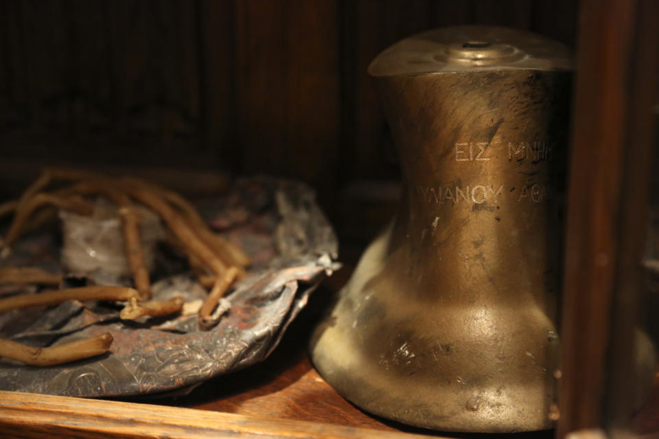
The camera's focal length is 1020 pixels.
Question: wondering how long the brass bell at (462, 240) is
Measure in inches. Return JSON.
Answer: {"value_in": 8.7}

